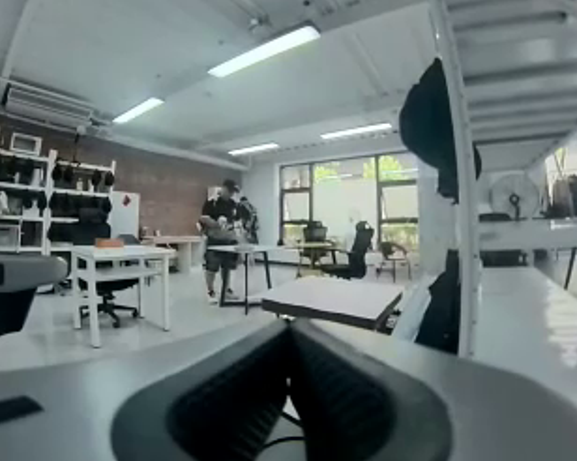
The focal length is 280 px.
<question>Depth of the spot at pixel (96, 152) from the viewer?</question>
<answer>About 4.00 m.</answer>
<question>What's the depth to the spot at pixel (188, 34)?</question>
<answer>The spot at pixel (188, 34) sits about 2.29 m away.</answer>
<question>camera distance: the spot at pixel (250, 143) less than the spot at pixel (73, 160)? Answer yes or no.</question>
<answer>No</answer>
